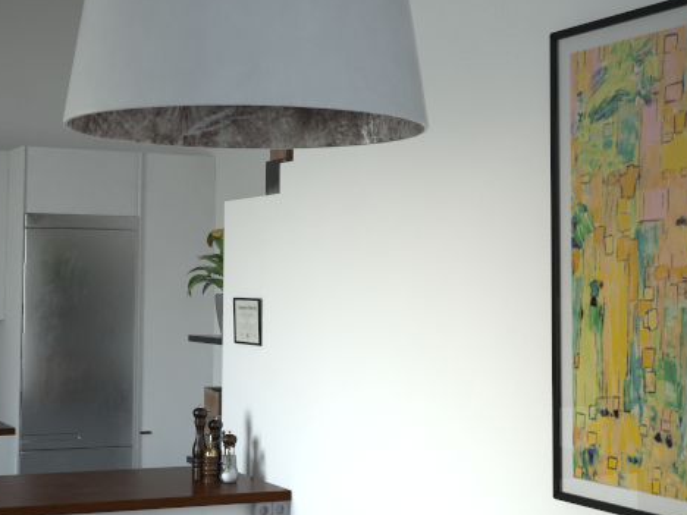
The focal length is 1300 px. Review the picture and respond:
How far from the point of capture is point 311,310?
4.61 meters

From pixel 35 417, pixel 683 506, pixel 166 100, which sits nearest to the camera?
pixel 166 100

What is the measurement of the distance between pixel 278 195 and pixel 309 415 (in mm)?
842

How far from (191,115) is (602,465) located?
51.1 inches

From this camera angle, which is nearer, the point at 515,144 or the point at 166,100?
the point at 166,100

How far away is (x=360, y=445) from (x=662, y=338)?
1513 mm

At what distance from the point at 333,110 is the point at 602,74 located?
2.54 feet

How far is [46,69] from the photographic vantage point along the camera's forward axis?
7.44 m

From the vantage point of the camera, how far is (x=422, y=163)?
397 cm

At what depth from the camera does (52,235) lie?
6651 millimetres

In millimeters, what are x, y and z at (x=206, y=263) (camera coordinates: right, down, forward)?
(-751, 32, 7085)

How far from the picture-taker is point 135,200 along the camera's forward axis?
6893 millimetres

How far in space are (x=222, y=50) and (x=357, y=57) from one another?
237mm

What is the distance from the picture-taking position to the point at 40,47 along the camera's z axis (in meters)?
7.42

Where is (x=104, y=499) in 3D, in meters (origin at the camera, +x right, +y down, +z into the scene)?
(-0.82, 0.83, 4.44)

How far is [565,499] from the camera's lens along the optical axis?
10.8 ft

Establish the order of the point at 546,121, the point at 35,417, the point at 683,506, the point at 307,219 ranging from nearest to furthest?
the point at 683,506
the point at 546,121
the point at 307,219
the point at 35,417

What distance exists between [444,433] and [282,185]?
1.38 m

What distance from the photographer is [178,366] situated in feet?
23.0

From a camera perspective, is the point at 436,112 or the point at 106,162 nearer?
the point at 436,112

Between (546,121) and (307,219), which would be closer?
(546,121)

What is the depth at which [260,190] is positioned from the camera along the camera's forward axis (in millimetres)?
6583

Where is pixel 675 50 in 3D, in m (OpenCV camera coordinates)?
(0.74, -0.46, 2.96)
